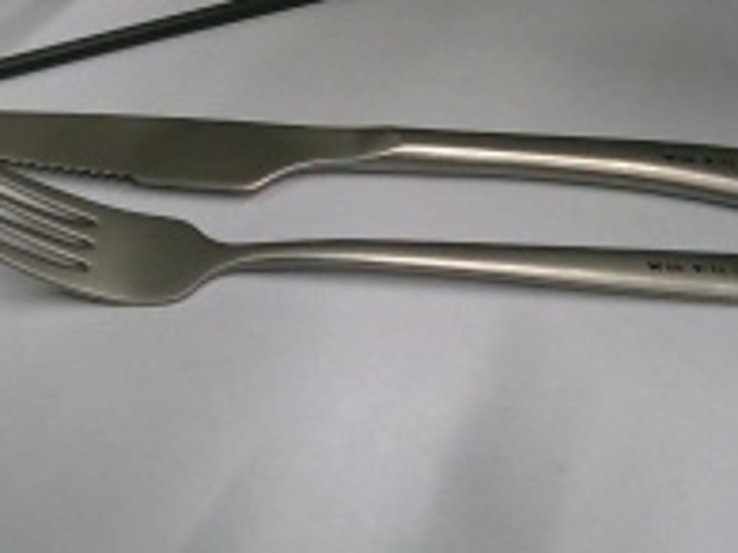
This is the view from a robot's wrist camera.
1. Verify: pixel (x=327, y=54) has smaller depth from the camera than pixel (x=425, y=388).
No.
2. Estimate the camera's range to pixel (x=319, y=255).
18 cm.
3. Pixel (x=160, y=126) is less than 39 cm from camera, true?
Yes.
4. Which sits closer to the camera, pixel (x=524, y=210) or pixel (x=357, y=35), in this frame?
Pixel (x=524, y=210).
